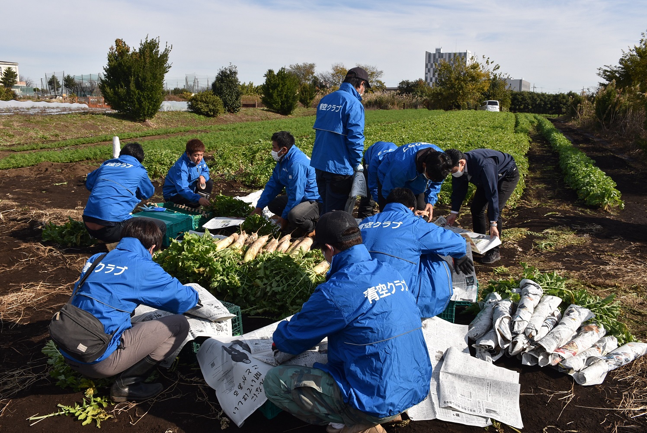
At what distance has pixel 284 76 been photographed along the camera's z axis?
1676 inches

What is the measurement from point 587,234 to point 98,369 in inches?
293

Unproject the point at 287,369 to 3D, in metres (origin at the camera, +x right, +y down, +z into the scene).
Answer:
(-0.24, 1.01, 2.93)

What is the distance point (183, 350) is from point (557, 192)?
1045cm

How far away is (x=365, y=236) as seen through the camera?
3.64m

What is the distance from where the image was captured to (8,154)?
1563cm

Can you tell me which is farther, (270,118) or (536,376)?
(270,118)

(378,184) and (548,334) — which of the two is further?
(378,184)

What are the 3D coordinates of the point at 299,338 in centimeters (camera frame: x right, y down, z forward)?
(-15, 77, 279)

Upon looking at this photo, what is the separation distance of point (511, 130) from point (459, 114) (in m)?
14.9

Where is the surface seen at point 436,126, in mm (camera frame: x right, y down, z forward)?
(5971, -4779, 23359)

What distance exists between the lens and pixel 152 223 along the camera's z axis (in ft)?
11.5

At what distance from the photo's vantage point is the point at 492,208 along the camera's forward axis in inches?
223

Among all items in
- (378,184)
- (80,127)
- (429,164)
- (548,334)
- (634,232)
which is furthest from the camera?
(80,127)

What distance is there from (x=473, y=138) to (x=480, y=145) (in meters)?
2.09

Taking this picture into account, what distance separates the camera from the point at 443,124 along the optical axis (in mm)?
24609

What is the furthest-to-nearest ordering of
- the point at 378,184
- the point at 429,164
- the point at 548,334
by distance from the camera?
the point at 378,184 > the point at 429,164 > the point at 548,334

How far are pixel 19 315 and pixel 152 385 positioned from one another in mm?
2148

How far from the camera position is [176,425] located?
3.08 m

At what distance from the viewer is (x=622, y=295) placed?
5000 mm

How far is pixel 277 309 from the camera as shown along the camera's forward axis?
4469mm

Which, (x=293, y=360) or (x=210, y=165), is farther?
(x=210, y=165)

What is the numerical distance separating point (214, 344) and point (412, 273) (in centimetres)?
170
